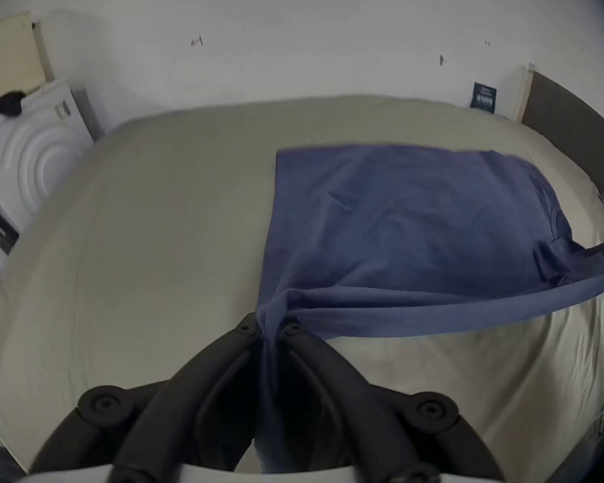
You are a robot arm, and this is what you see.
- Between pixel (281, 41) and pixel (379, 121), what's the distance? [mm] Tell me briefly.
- About 479 millimeters, straight-line.
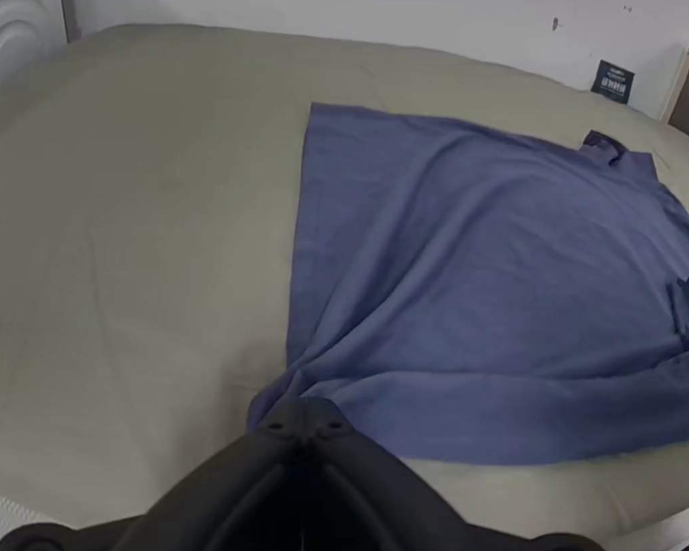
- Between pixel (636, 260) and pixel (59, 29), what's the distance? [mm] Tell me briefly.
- About 1478 millimeters, straight-line.
